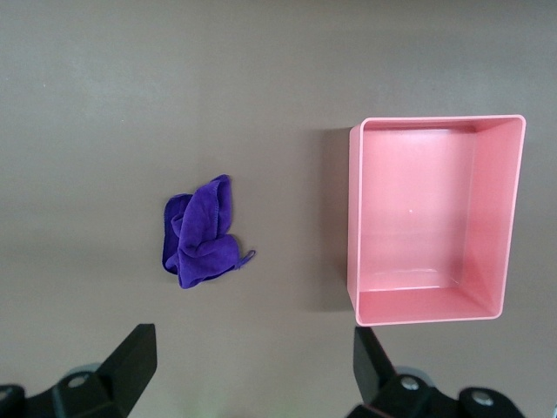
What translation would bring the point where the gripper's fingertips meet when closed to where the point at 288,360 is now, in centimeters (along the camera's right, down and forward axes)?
(2.6, 23.4, 49.1)

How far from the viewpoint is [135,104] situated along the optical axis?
54.6cm

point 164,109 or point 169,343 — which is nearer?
point 164,109

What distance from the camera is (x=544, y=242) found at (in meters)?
0.626

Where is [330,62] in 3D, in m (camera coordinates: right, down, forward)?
(0.081, -0.241, 0.546)

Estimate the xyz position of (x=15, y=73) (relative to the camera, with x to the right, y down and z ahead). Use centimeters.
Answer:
(-42.0, -21.6, 52.8)

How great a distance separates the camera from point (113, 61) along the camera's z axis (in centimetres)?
53.1

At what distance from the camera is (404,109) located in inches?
22.27

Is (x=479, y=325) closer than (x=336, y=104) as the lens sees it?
No

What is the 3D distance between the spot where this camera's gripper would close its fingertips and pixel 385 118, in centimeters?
39.3

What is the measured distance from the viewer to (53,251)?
23.22 inches

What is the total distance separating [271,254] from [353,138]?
9.72 inches

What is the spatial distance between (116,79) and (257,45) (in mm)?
233

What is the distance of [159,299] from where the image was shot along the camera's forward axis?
618mm

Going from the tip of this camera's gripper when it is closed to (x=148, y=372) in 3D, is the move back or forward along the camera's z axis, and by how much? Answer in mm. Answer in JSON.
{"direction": "back", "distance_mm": 23}

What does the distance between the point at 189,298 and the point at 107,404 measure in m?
0.554

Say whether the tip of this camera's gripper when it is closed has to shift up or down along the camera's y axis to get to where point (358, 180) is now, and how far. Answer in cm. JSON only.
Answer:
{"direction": "up", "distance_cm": 10.5}

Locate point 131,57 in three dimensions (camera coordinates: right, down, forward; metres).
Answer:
(-0.237, -0.243, 0.531)

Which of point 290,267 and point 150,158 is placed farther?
point 290,267

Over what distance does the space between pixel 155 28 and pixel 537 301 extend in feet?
2.783

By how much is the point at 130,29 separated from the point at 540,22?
0.660 m

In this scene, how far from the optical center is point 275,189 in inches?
23.05

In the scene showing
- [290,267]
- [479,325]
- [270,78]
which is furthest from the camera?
[479,325]

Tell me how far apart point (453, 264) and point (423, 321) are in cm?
15.5

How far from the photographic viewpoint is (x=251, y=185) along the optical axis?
0.583m

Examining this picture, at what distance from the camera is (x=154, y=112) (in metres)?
0.550

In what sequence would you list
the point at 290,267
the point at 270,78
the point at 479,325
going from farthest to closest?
the point at 479,325, the point at 290,267, the point at 270,78
